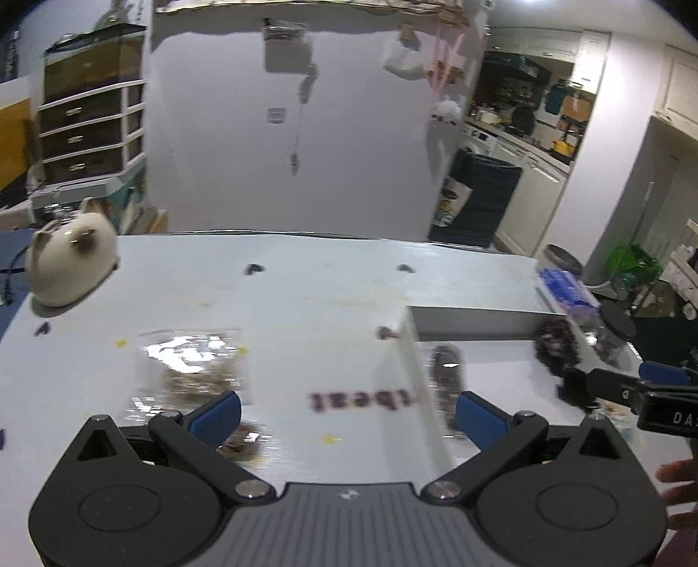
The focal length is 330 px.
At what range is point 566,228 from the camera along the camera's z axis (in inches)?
65.25

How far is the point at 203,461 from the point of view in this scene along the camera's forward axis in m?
0.07

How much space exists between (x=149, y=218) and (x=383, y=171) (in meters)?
0.88

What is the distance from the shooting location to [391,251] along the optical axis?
0.60 meters

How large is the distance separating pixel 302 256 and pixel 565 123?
2.39m

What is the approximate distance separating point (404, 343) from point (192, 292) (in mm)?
305

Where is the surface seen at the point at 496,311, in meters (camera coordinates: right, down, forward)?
(0.216, -0.011, 0.441)

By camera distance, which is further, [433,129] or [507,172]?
[507,172]

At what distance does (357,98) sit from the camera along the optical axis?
919mm

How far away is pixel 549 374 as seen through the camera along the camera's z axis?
42.9cm

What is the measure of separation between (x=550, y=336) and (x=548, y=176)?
6.439ft

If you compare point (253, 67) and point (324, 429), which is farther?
point (253, 67)

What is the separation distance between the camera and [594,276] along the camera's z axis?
158.3 centimetres

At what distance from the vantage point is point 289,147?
3.318ft

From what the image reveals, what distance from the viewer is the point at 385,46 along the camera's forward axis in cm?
78.6

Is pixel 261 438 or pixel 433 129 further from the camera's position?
pixel 433 129

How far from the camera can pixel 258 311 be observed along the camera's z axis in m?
0.43

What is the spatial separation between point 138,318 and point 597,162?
7.155 ft

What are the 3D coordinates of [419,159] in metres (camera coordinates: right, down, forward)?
(0.272, -0.603, 1.111)

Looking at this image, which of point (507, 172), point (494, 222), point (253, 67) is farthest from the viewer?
point (494, 222)

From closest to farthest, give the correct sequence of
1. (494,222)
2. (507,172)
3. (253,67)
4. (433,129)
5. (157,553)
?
(157,553), (253,67), (433,129), (507,172), (494,222)

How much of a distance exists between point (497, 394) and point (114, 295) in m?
0.56

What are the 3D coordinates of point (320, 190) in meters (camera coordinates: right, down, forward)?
(-0.102, -0.475, 1.144)
